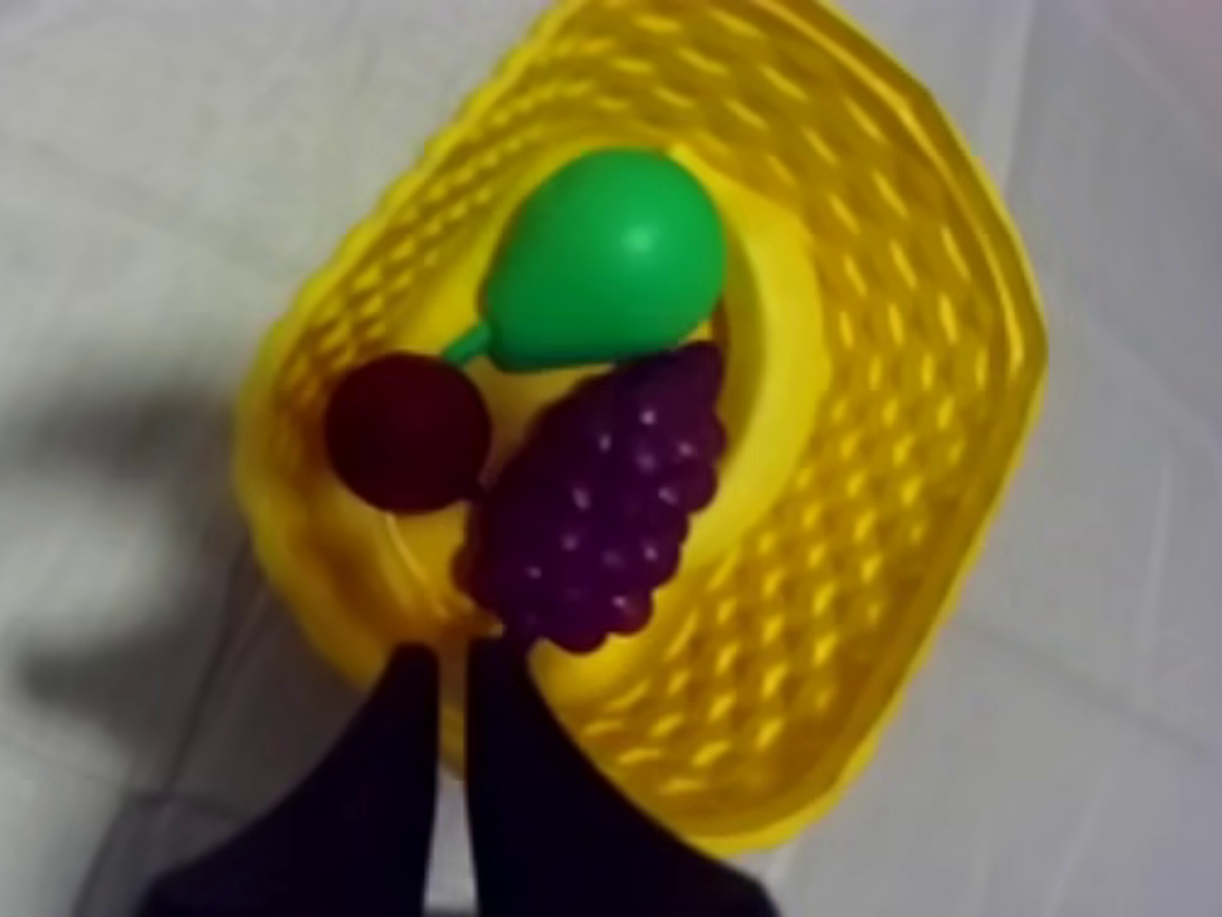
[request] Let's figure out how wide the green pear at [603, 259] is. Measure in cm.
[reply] 7 cm
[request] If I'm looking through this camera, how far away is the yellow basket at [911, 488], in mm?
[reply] 270 mm
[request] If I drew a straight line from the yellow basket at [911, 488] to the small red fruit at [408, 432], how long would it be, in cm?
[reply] 15 cm
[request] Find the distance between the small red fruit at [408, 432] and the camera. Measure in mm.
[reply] 255 mm
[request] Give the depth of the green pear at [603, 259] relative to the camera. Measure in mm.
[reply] 256 mm
